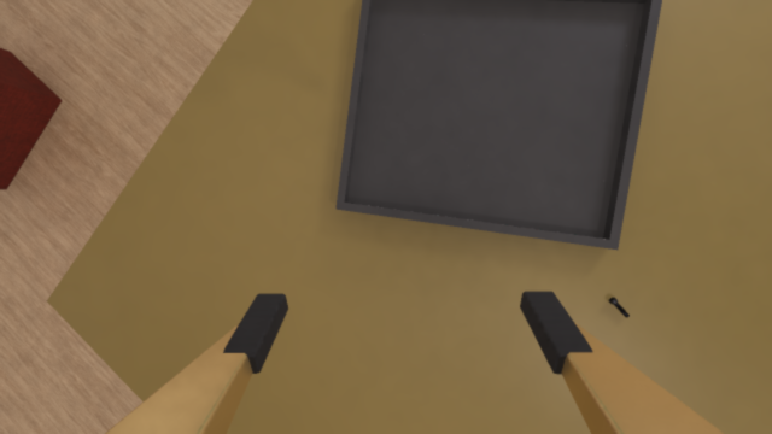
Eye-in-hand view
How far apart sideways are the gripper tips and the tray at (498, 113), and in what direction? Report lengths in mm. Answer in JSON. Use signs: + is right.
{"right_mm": 87}
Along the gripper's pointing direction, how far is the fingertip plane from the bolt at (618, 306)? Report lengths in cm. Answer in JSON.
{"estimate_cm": 12.3}
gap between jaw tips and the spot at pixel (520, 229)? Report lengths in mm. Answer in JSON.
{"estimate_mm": 189}
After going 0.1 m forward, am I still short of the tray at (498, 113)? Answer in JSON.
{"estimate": true}
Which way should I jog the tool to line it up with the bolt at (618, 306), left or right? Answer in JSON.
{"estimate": "right"}
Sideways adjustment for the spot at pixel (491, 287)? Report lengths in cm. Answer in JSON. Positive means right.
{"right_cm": 8.5}
